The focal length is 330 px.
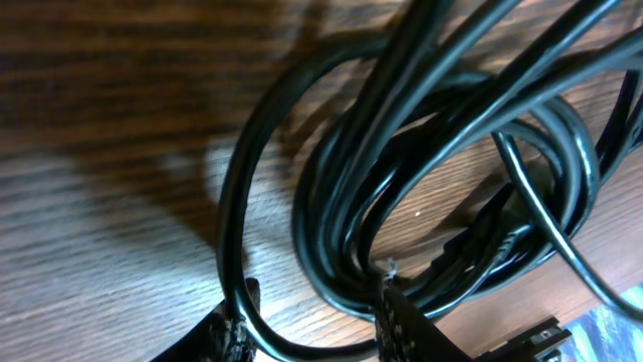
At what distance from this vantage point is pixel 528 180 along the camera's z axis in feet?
0.355

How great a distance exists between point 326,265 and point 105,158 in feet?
0.202

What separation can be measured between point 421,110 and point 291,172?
3.5 cm

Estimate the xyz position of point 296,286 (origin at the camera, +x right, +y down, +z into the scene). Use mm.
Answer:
(-9, 36, 113)

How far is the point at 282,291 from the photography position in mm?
111

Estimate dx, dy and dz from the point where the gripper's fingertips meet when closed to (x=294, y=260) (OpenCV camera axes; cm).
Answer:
(-0.8, -0.9, 0.9)

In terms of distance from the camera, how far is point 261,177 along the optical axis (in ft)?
0.257

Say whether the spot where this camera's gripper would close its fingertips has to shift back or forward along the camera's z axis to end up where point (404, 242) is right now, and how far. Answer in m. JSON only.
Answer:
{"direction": "forward", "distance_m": 0.030}

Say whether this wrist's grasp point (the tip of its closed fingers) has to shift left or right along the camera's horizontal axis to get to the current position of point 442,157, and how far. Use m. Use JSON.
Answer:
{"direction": "right", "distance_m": 0.030}

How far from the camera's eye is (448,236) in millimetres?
136

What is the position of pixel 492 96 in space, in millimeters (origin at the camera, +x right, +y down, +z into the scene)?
(38, -19, 73)

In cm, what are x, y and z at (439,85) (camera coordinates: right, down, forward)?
(2.8, -2.3, 7.8)

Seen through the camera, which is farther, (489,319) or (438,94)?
(489,319)

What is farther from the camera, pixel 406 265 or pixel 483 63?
pixel 406 265

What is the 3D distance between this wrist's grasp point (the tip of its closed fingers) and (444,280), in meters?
0.055

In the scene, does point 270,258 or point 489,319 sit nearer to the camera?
point 270,258

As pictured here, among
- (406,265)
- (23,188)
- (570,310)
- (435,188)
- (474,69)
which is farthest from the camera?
(570,310)

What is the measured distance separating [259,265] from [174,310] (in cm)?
2.9

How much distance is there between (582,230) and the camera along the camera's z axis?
0.198 m

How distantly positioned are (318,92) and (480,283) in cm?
9.6

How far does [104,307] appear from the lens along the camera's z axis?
86mm

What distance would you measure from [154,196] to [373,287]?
0.074 meters

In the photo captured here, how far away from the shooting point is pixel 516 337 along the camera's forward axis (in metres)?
0.303

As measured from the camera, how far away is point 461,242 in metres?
0.130

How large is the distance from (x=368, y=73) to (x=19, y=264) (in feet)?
0.285

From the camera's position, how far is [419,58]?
67 millimetres

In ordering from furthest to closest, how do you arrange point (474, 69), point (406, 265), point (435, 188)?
point (406, 265) > point (435, 188) > point (474, 69)
